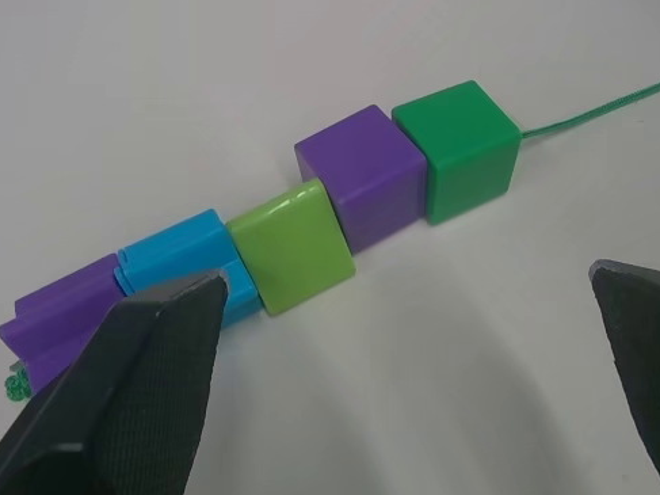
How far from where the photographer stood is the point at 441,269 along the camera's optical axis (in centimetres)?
17.1

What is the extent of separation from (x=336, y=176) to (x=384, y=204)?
1.7cm

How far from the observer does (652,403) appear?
0.264ft

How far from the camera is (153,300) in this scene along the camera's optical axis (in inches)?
3.09

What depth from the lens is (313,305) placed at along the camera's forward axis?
0.167 metres

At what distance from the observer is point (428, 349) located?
155 mm

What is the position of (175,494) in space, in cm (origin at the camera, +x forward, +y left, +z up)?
(7.8, 2.2, -3.5)

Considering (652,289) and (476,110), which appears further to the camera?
(476,110)

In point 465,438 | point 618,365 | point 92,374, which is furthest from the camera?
point 465,438

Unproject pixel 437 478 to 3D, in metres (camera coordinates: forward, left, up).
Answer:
(0.135, -0.027, -0.059)

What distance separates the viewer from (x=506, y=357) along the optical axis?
150 mm

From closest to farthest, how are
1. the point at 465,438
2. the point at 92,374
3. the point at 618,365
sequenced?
the point at 92,374
the point at 618,365
the point at 465,438

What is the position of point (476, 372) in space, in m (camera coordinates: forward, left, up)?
(0.149, -0.041, -0.035)

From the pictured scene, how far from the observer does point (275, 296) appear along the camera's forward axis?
163mm

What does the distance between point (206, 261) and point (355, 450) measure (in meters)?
0.064

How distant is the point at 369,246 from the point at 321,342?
37 mm

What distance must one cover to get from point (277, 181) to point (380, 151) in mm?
49

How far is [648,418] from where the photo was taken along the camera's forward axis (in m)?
0.082

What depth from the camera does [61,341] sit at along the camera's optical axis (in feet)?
0.475

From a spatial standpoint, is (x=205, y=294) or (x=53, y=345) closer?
(x=205, y=294)

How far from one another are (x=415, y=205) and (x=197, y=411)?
0.106 m

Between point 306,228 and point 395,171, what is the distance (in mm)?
31

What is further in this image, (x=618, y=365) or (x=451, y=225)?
(x=451, y=225)
